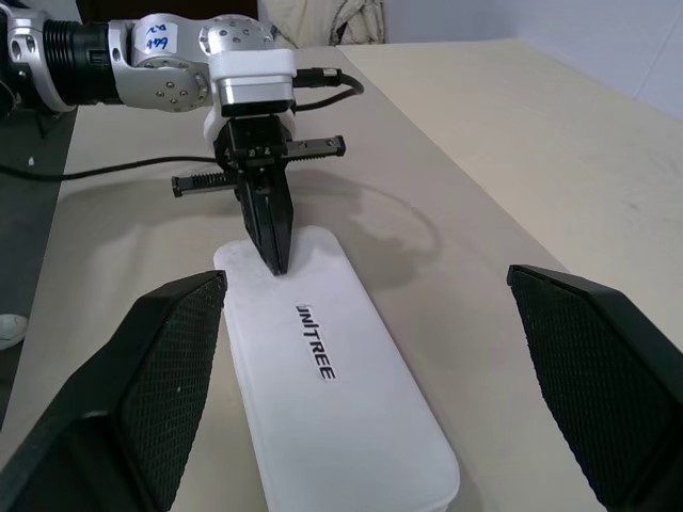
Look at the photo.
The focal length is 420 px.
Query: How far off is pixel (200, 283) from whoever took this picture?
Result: The depth is 8.9 cm.
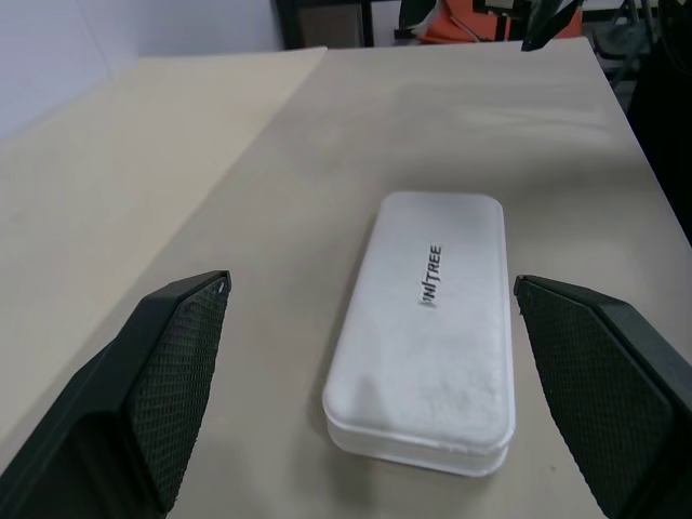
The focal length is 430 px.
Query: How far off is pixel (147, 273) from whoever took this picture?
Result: The depth is 30.1 cm.
